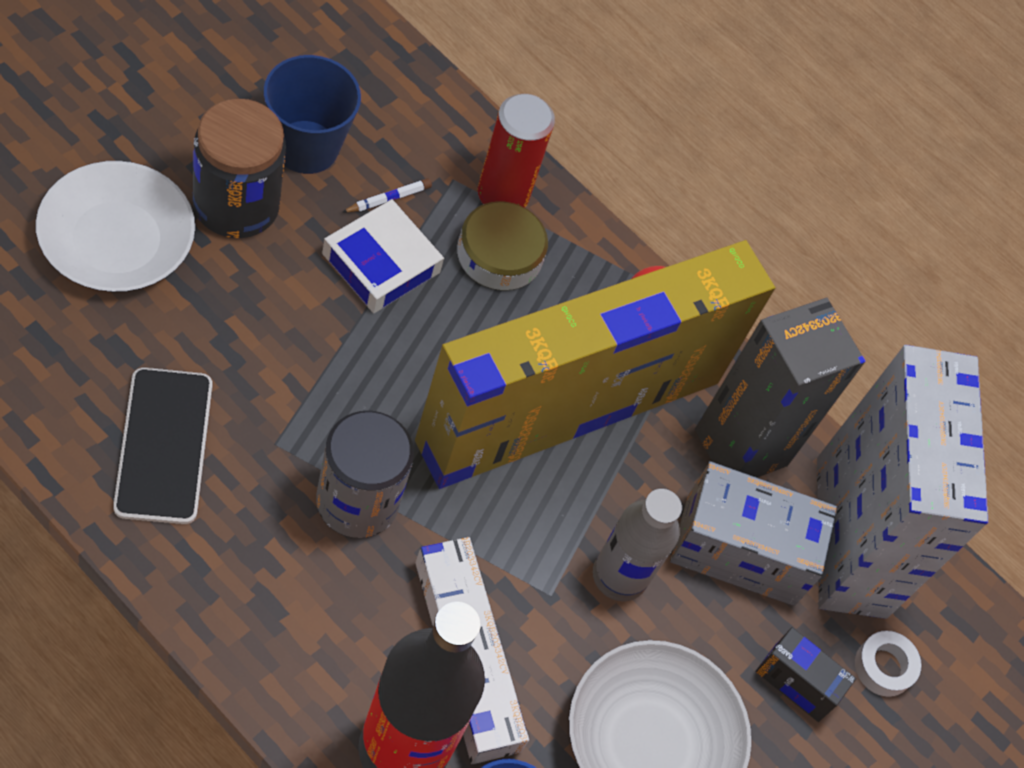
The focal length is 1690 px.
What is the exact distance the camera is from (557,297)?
64.82 inches

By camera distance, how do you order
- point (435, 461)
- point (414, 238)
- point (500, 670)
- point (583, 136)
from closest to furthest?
point (500, 670), point (435, 461), point (414, 238), point (583, 136)

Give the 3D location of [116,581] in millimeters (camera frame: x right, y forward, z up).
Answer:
(-335, 1433, -167)

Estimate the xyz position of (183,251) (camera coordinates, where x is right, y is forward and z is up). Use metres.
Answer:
(-0.305, 1.569, 0.123)

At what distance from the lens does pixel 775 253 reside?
2.539m

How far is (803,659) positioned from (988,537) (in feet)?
3.299

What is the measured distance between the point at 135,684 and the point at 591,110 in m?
1.120

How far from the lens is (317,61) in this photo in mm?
1627

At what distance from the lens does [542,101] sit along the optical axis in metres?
1.586

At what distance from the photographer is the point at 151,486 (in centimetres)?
147.0

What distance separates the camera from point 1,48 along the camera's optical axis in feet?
5.474

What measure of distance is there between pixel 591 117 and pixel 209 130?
116.1cm

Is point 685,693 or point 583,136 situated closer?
point 685,693

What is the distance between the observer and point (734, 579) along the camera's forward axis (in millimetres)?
1525

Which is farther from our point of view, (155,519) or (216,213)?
(216,213)

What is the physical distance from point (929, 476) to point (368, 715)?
48.8 centimetres

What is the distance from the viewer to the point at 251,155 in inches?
59.75
